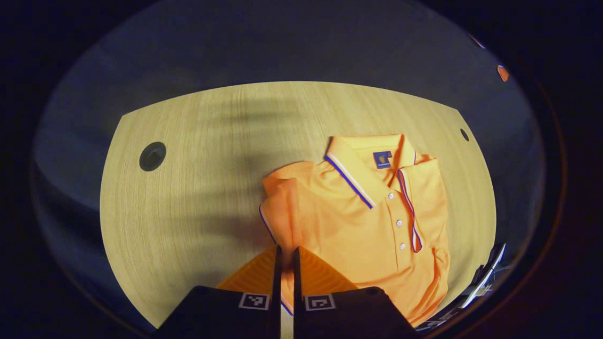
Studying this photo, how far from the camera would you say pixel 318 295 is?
6.3 cm

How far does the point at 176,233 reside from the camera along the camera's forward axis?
0.171 m

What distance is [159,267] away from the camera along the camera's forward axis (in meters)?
0.140

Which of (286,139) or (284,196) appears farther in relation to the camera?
(286,139)

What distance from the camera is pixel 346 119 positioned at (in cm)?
29.6

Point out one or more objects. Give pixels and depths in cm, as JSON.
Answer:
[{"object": "orange polo shirt", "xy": [361, 221], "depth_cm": 21.9}, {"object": "wooden table", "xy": [196, 195], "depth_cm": 19.9}]

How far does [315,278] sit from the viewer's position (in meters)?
0.086

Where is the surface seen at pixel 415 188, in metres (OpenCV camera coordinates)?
(0.196, 0.034, 0.243)

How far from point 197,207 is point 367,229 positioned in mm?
238

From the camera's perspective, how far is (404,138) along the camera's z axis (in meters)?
0.287

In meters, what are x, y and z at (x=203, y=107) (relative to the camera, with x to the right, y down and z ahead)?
(-0.176, -0.131, 0.255)

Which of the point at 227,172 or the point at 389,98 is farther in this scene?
the point at 389,98

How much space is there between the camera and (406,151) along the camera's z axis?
0.273 meters

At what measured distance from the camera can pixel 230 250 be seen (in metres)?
0.179

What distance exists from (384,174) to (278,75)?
0.933ft

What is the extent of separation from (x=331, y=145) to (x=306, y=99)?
0.119 m

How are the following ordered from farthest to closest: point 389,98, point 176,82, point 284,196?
point 389,98
point 176,82
point 284,196

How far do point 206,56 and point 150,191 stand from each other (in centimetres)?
26.6
